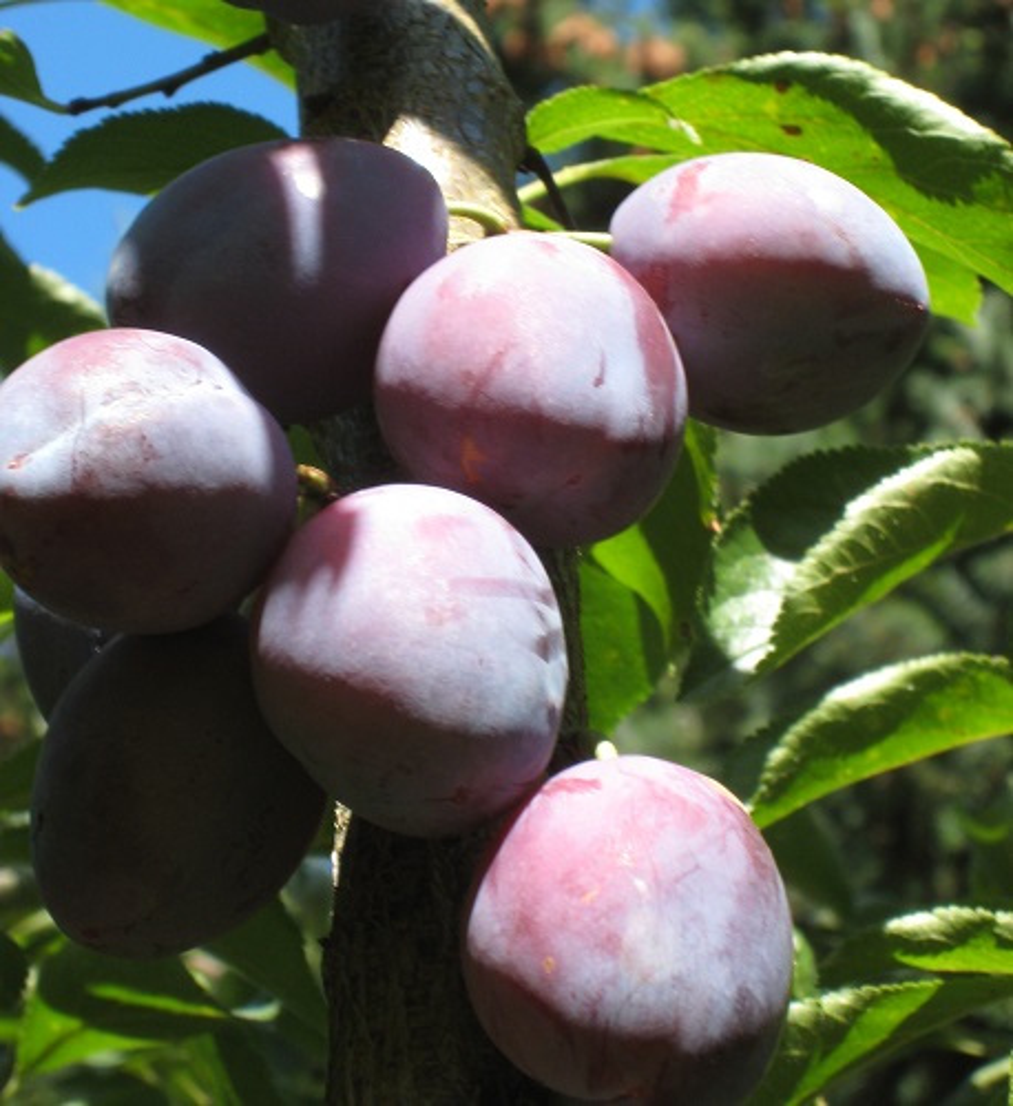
**Is the green leaf at (x=149, y=149) further away from the camera than the plum at (x=412, y=658)?**
yes

**Is pixel (x=162, y=540) further away from the camera than the twig at (x=175, y=78)?**
no

**Is pixel (x=876, y=950) further away from the camera than pixel (x=184, y=321)?**
yes

**Is pixel (x=255, y=324) in excess of 220 millimeters from the lens?**
yes

**I'm wondering how far the green leaf at (x=149, y=149) is from pixel (x=876, y=950).**
196 millimeters

